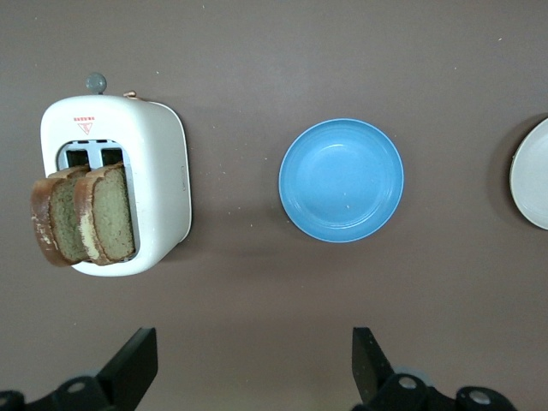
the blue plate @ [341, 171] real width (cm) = 19.7
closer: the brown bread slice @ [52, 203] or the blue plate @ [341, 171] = brown bread slice
